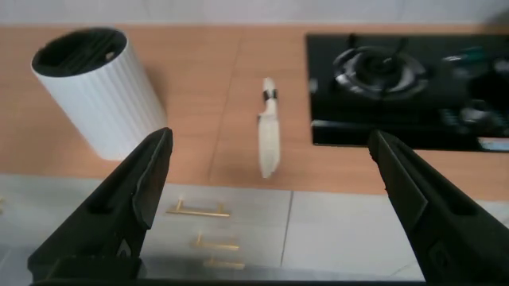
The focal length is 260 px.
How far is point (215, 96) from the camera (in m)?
0.577
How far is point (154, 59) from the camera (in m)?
0.671
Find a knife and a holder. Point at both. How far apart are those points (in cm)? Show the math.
Knife: at (270, 137), depth ≈ 48.5 cm
Holder: at (100, 90), depth ≈ 38.9 cm
Offset across the image ≈ 27.3 cm
Depth offset = 48.5 − 38.9 = 9.6 cm
Total distance = √(offset across the image² + depth offset²) = √(27.3² + 9.6²) = 28.9 cm
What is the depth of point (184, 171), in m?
0.471
